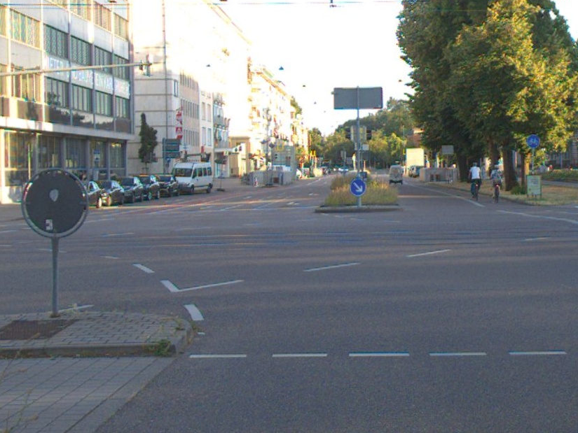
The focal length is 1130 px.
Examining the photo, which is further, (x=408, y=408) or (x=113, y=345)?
(x=113, y=345)

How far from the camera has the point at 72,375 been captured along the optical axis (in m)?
9.12

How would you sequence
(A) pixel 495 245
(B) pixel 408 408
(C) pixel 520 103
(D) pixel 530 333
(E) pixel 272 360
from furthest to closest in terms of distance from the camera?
(C) pixel 520 103 > (A) pixel 495 245 > (D) pixel 530 333 > (E) pixel 272 360 > (B) pixel 408 408

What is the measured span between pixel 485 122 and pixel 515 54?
20.1 ft

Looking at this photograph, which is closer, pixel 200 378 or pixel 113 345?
pixel 200 378

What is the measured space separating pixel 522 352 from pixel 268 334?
2.60 metres

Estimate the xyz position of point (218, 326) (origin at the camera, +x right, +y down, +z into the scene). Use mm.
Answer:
(-712, 1077, 11801)

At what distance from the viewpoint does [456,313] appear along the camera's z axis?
12493 millimetres

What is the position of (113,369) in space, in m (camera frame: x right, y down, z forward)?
(-1.38, 1.16, 9.19)

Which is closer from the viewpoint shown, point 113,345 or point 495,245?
point 113,345

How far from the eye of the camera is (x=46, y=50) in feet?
249

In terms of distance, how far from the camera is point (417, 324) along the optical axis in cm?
1184

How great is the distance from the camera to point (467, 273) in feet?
54.4

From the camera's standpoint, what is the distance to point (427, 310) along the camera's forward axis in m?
12.8

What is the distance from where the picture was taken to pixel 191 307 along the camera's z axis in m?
13.3

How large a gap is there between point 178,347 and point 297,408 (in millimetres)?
2417

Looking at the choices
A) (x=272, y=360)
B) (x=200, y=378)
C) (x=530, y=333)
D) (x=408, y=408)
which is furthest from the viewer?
(x=530, y=333)

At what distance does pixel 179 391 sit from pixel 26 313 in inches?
221

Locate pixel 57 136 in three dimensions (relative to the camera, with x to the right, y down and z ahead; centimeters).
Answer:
(-1591, -536, 7976)

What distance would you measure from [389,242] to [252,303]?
983 cm

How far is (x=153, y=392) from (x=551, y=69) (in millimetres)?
52890

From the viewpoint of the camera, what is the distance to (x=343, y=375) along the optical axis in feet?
29.0

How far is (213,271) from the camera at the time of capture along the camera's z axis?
690 inches
